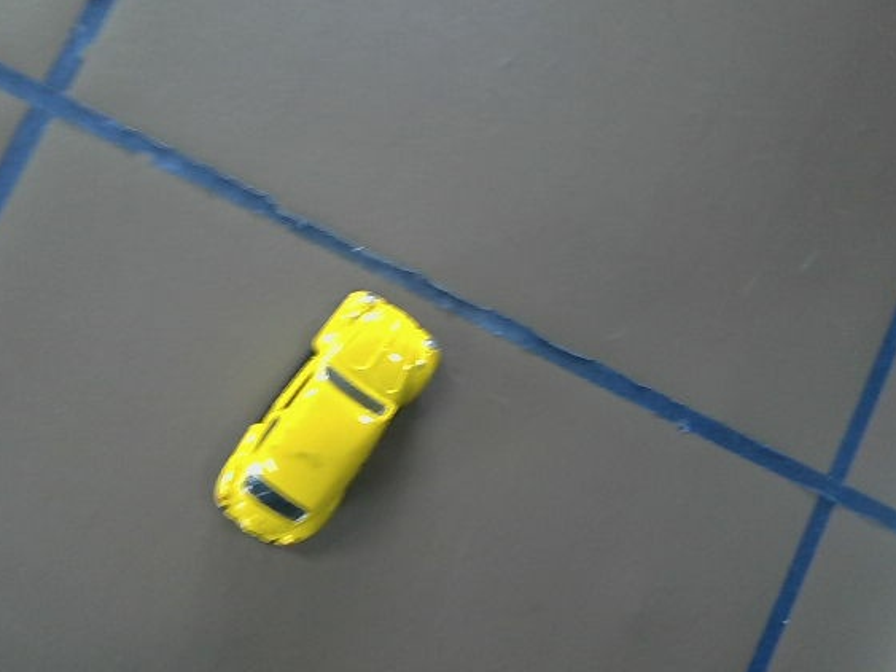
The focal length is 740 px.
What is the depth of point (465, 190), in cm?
33.0
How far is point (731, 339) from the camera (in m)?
0.349
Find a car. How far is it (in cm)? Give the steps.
Location: (285, 478)
Opposite edges: (247, 531), (405, 313)
Size in the image = √((405 - 247)² + (531 - 313)²) = 269 px
True size ≈ 10.7 cm
Distance from the camera = focal length · true size / size in the image = 740 · 10.7 / 269 = 29.4 cm
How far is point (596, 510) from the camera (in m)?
0.336
